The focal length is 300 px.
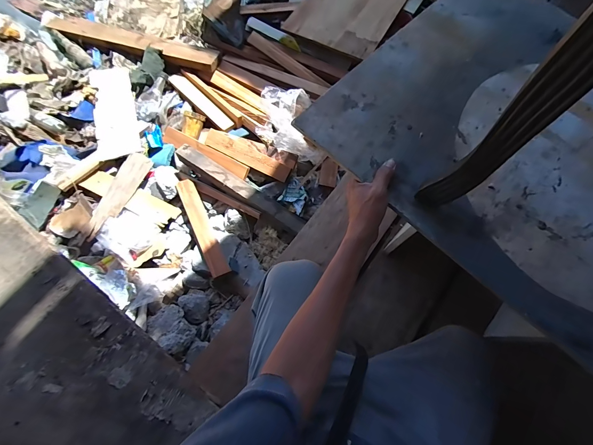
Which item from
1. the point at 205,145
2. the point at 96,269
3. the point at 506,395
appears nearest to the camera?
the point at 506,395

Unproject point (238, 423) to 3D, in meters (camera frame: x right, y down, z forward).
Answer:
(-0.056, 0.193, 0.287)

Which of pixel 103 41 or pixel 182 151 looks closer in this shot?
pixel 182 151

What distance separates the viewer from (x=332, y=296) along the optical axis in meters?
0.411

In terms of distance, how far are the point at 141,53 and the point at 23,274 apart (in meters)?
1.025

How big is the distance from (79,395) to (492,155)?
637 mm

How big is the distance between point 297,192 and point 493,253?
23.67 inches

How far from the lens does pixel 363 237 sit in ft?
1.458

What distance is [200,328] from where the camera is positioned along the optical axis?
89.7 centimetres

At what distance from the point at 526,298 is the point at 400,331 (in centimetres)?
39.9

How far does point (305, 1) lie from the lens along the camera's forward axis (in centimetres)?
125.0

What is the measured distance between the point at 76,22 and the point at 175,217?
97.6 centimetres

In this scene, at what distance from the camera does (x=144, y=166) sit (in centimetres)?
101.0

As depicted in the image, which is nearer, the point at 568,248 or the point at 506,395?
the point at 568,248

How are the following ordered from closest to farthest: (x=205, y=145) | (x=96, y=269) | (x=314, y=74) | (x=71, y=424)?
(x=71, y=424), (x=96, y=269), (x=205, y=145), (x=314, y=74)

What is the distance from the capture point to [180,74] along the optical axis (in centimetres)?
114.5

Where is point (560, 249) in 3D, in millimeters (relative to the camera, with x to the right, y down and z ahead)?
(394, 40, 447)

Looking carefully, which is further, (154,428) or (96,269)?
(96,269)

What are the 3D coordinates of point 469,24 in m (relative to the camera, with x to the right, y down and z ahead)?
(0.344, -0.395, 0.597)

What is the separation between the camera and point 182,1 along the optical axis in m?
1.277

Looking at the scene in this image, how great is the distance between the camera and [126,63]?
1162 millimetres

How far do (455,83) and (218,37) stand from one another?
3.424ft

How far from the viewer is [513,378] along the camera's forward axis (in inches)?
31.24
